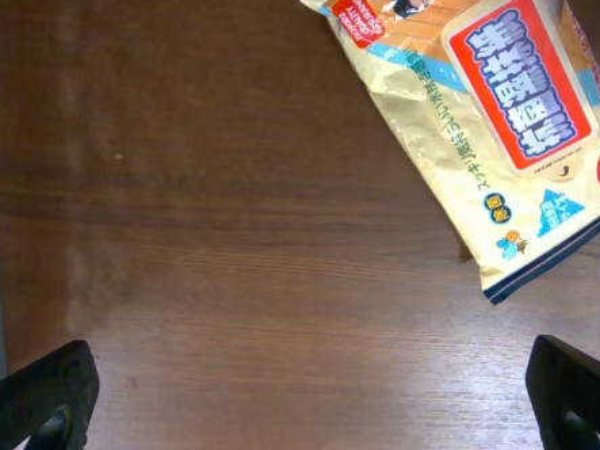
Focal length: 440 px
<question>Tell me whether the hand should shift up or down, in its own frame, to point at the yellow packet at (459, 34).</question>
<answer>Go up.</answer>
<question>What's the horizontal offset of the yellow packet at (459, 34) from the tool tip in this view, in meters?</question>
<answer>Something like 0.077 m right.</answer>
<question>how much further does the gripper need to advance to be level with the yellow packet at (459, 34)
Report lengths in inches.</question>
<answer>Around 7.0 in forward.</answer>
